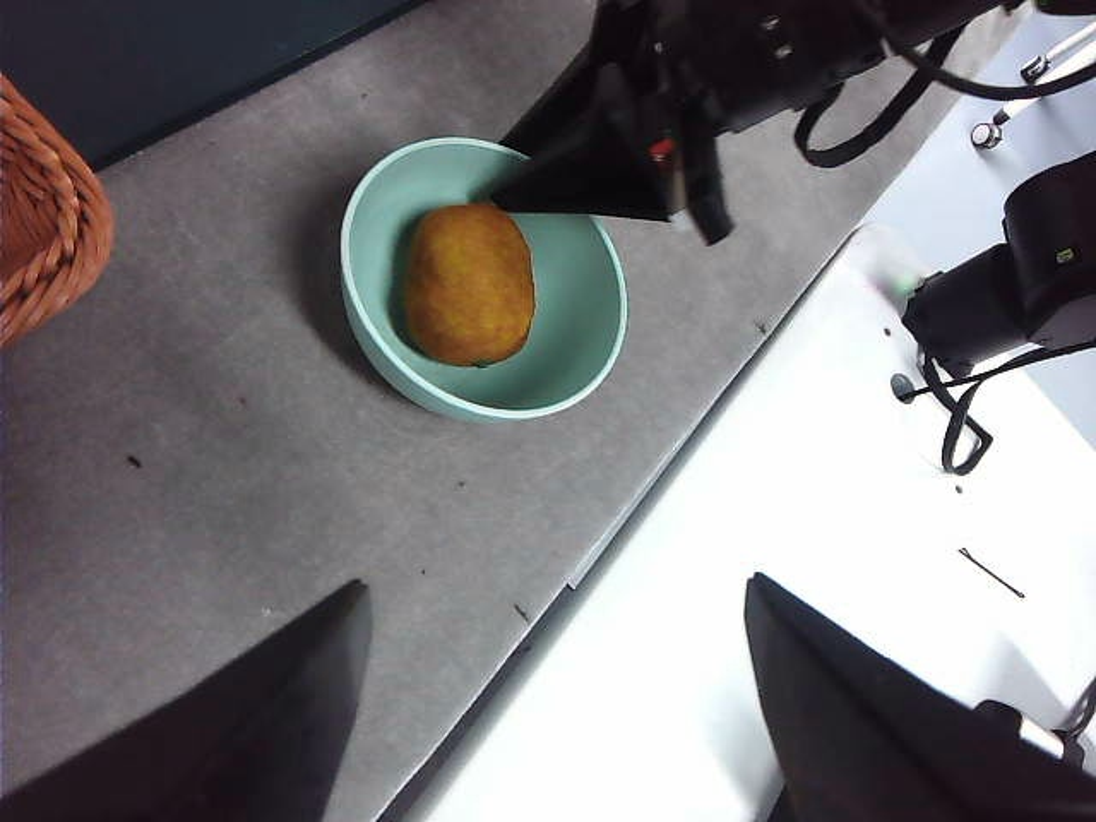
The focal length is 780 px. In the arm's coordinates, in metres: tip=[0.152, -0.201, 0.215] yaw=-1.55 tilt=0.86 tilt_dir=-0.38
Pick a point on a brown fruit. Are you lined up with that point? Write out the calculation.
Brown fruit: pixel (470, 286)
Going straight down, the gripper lands at: (350, 688)
Offset right in the image ≈ 0.022 m
Offset up in the image ≈ 0.148 m
Image right, in the arm's axes = (cos(yaw), sin(yaw)) = (cos(-1.55), sin(-1.55)) = (0.021, -1.000)
Image up, in the arm's axes = (-sin(yaw), cos(yaw)) = (1.000, 0.021)
Move = offset right × image right + offset up × image up = 0.022 × (0.021, -1.000) + 0.148 × (1.000, 0.021) = (0.148, -0.019) m
New position = tip + move = (0.152, -0.201) + (0.148, -0.019) = (0.300, -0.220) m
Distance to move = √(0.148² + (-0.019)²) = 0.149 m
Lined up (within 0.02 m)? 0.149 ≥ 0.02, so no
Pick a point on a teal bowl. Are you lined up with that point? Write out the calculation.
Teal bowl: pixel (574, 310)
Going straight down, the gripper lands at: (350, 688)
Offset right in the image ≈ 0.077 m
Offset up in the image ≈ 0.161 m
Image right, in the arm's axes = (cos(yaw), sin(yaw)) = (cos(-1.55), sin(-1.55)) = (0.021, -1.000)
Image up, in the arm's axes = (-sin(yaw), cos(yaw)) = (1.000, 0.021)
Move = offset right × image right + offset up × image up = 0.077 × (0.021, -1.000) + 0.161 × (1.000, 0.021) = (0.163, -0.074) m
New position = tip + move = (0.152, -0.201) + (0.163, -0.074) = (0.315, -0.275) m
Distance to move = √(0.163² + (-0.074)²) = 0.179 m
Lined up (within 0.02 m)? 0.179 ≥ 0.02, so no
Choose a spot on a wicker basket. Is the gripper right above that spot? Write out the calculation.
Wicker basket: pixel (43, 206)
Going straight down, the gripper lands at: (350, 688)
Offset right in the image ≈ -0.117 m
Offset up in the image ≈ 0.131 m
Image right, in the arm's axes = (cos(yaw), sin(yaw)) = (cos(-1.55), sin(-1.55)) = (0.021, -1.000)
Image up, in the arm's axes = (-sin(yaw), cos(yaw)) = (1.000, 0.021)
Move = offset right × image right + offset up × image up = -0.117 × (0.021, -1.000) + 0.131 × (1.000, 0.021) = (0.129, 0.120) m
New position = tip + move = (0.152, -0.201) + (0.129, 0.120) = (0.281, -0.081) m
Distance to move = √(0.129² + 0.120²) = 0.176 m
Lined up (within 0.02 m)? 0.176 ≥ 0.02, so no
